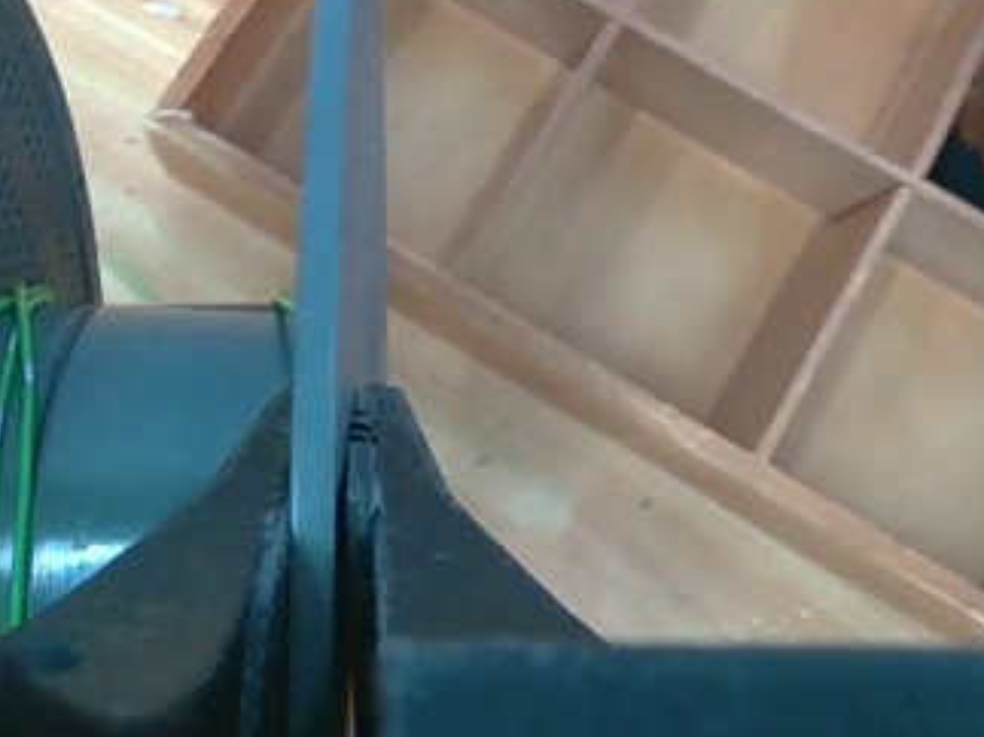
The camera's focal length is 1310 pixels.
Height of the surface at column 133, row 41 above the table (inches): 0.0
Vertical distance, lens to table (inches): 14.3
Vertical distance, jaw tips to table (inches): 8.4
